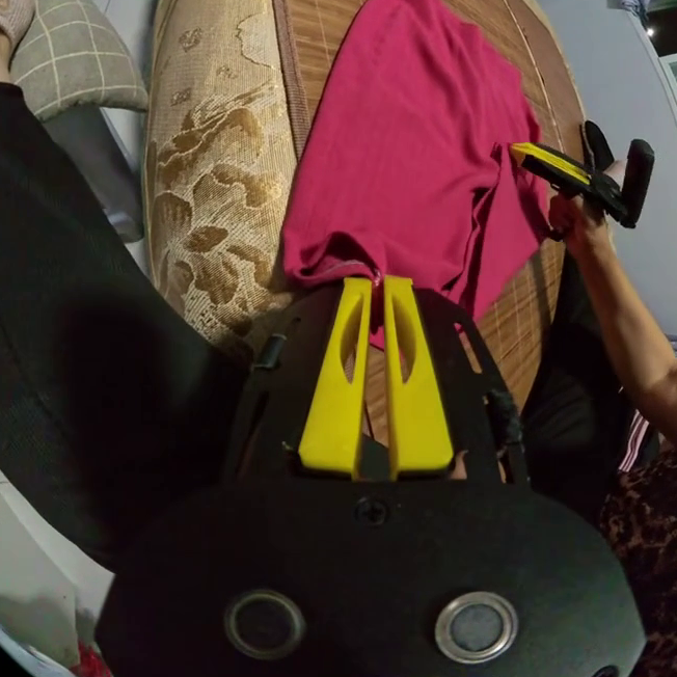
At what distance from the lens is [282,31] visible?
23.4 cm

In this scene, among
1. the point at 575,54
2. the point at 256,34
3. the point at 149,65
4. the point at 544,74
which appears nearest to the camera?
the point at 256,34

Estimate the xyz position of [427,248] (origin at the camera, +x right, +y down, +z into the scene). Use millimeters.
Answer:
(130, -130, 403)

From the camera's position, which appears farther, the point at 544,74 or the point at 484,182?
the point at 544,74

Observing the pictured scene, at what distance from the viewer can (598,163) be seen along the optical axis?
105.3 centimetres

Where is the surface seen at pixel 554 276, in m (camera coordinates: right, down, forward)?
(0.706, -0.177, 0.775)

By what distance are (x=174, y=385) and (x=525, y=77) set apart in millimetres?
1316

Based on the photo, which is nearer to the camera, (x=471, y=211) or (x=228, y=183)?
(x=228, y=183)

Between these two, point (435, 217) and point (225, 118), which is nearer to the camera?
point (225, 118)

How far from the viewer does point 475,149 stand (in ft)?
1.36

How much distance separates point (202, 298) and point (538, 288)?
0.81 metres

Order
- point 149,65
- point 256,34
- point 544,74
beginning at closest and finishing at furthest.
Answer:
point 256,34
point 149,65
point 544,74

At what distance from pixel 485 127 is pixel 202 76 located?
1.690ft

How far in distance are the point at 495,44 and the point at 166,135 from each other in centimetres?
101.9

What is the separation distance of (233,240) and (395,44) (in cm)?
42.9

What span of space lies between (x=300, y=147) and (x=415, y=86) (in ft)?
0.89

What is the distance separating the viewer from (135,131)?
0.57m

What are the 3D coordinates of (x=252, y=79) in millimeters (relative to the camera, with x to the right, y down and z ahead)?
(-112, -293, 247)

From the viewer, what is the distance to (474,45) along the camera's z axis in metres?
0.39

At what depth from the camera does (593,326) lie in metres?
0.69

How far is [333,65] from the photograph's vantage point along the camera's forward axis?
0.907ft

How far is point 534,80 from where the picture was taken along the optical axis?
67.6 cm

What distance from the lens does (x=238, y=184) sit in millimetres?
278
